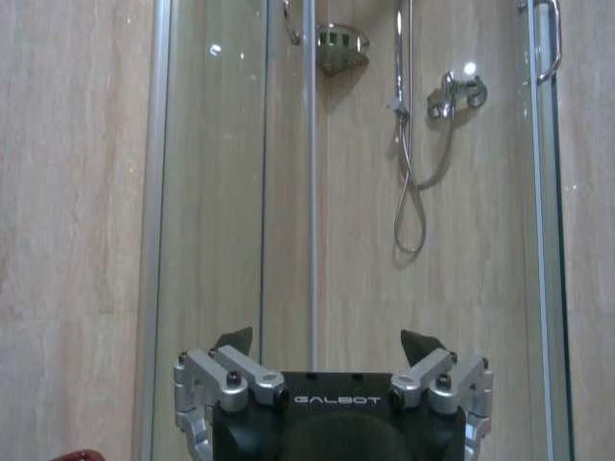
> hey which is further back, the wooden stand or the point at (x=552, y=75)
Not found.
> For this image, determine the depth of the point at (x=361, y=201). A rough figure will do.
Roughly 137 centimetres.
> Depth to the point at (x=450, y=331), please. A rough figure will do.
Roughly 113 centimetres.
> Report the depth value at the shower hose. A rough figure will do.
Roughly 126 centimetres.
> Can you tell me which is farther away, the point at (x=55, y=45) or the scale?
Not in view.
